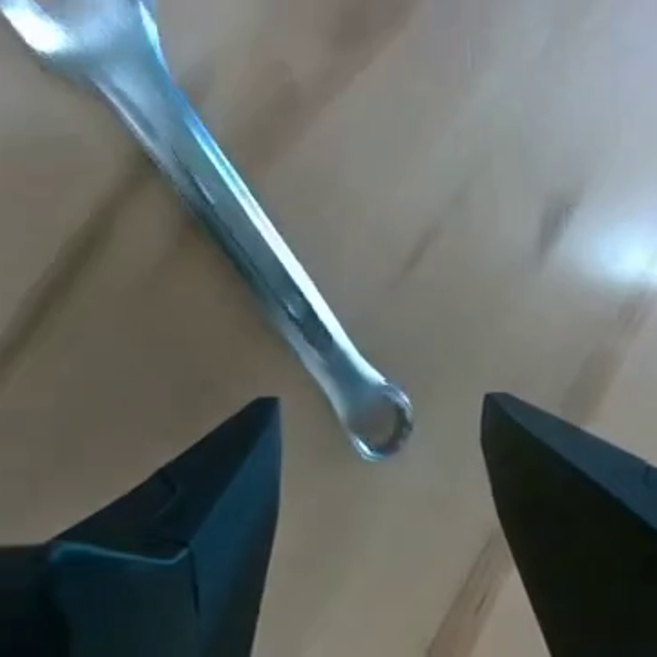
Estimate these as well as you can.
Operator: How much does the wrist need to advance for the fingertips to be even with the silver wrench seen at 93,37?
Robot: 10 millimeters
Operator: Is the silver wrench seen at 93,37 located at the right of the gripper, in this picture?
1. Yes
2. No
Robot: 2. No
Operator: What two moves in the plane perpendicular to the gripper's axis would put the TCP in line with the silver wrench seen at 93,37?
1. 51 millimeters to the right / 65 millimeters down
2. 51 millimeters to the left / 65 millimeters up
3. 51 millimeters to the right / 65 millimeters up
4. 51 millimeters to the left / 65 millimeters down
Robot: 2. 51 millimeters to the left / 65 millimeters up
